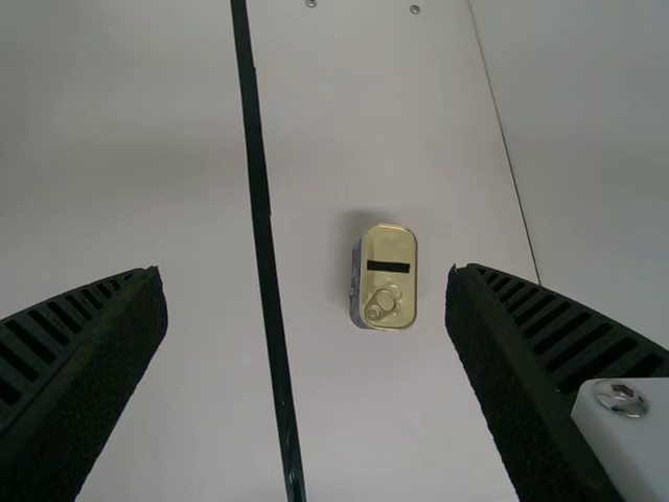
Tell me the distance from the viewpoint to the spot at pixel (649, 277). Measure in cm.

around 36.1 cm

Tell me the distance from the viewpoint to the spot at pixel (108, 256). Measure in cm.

around 38.2 cm

Tell me the distance from the viewpoint to the spot at pixel (601, 72). Measure in cm.

around 38.9 cm

Tell me the distance from the viewpoint to the spot at pixel (98, 217). Measure in cm.

around 38.8 cm

Tell me the distance from the viewpoint to the spot at pixel (23, 154). Measure in cm.

around 38.7 cm

